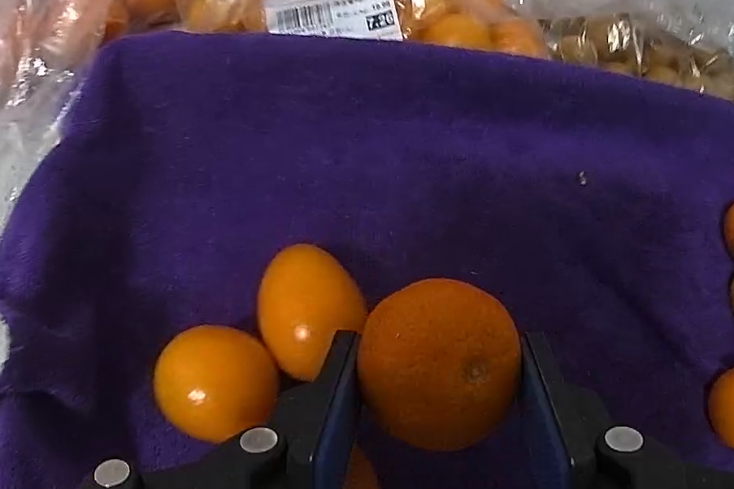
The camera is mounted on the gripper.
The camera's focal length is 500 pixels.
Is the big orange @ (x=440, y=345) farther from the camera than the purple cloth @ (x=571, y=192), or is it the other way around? The purple cloth is more distant.
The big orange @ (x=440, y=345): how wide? Somewhere near 3.6 centimeters.
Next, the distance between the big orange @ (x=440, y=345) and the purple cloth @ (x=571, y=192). Just about 12.6 centimeters.
